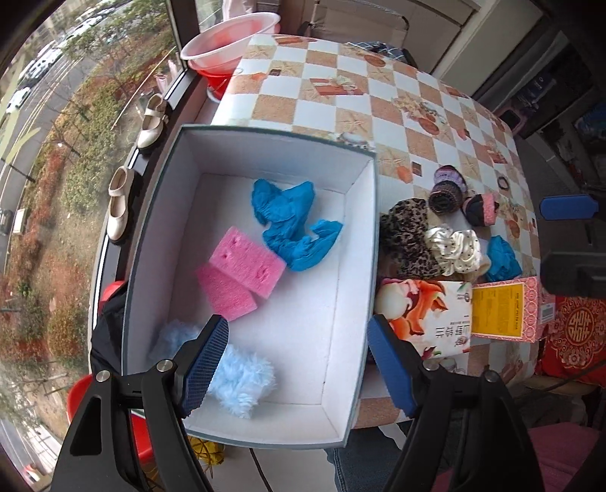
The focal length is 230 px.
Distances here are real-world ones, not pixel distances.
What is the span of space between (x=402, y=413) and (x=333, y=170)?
13.49 inches

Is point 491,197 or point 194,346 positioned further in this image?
point 491,197

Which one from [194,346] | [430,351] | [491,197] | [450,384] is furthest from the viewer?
[491,197]

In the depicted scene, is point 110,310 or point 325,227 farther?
point 110,310

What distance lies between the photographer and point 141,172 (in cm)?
63.9

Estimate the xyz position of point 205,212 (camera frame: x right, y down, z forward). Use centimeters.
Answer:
(-11.7, -5.8, 27.5)

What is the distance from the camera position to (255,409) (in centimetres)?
22.0

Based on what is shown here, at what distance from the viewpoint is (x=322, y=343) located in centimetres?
26.4

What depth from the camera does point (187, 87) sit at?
73.2 centimetres

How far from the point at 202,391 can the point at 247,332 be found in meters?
0.186

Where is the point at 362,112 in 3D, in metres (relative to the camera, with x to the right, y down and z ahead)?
(0.114, -0.255, 0.338)

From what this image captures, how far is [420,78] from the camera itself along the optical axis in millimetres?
376

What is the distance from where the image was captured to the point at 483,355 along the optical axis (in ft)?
0.939

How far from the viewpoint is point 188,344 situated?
83 mm

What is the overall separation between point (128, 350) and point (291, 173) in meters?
0.262

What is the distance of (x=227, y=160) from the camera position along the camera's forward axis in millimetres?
254

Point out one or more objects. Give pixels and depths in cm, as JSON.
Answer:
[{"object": "white box", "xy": [364, 235], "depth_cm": 21.9}, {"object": "crumpled blue cover", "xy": [292, 227], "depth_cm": 24.8}]

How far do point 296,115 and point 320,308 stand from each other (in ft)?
0.956
